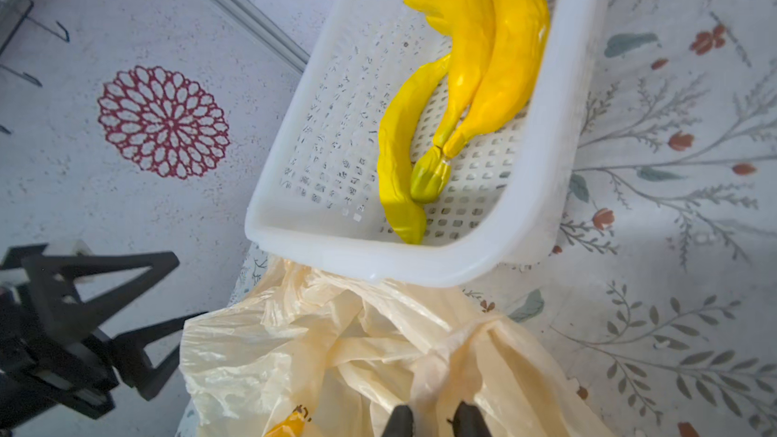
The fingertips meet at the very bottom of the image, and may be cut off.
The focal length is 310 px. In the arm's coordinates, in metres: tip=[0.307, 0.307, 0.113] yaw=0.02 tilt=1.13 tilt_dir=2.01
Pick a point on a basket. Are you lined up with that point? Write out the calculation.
Basket: at (550, 165)
Going straight down, the gripper lands at: (437, 425)
Gap right in the picture: about 0.048 m
Gap up in the picture: about 0.065 m
Picture right, in the arm's axes = (cos(yaw), sin(yaw)) = (cos(0.02), sin(0.02)) = (1.000, 0.020)
Picture up, in the arm's axes = (-sin(yaw), cos(yaw)) = (-0.020, 1.000)
Move = gap right * picture right + gap up * picture up = 0.048 * (1.000, 0.020) + 0.065 * (-0.020, 1.000) = (0.047, 0.066) m
Target = tip + move = (0.307, 0.307) + (0.047, 0.066) = (0.354, 0.373) m
Distance to move = sqrt(0.047^2 + 0.066^2) = 0.081 m
Lined up (within 0.02 m)? 0.081 >= 0.02, so no
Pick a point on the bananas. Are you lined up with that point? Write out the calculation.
Bananas: at (480, 69)
Going straight down, the gripper lands at: (437, 425)
Gap right in the picture: about 0.000 m
Gap up in the picture: about 0.217 m
Picture right, in the arm's axes = (cos(yaw), sin(yaw)) = (cos(0.02), sin(0.02)) = (1.000, 0.020)
Picture up, in the arm's axes = (-sin(yaw), cos(yaw)) = (-0.020, 1.000)
Move = gap right * picture right + gap up * picture up = 0.000 * (1.000, 0.020) + 0.217 * (-0.020, 1.000) = (-0.004, 0.217) m
Target = tip + move = (0.307, 0.307) + (-0.004, 0.217) = (0.303, 0.524) m
Distance to move = sqrt((-0.004)^2 + 0.217^2) = 0.217 m
Lined up (within 0.02 m)? 0.217 >= 0.02, so no
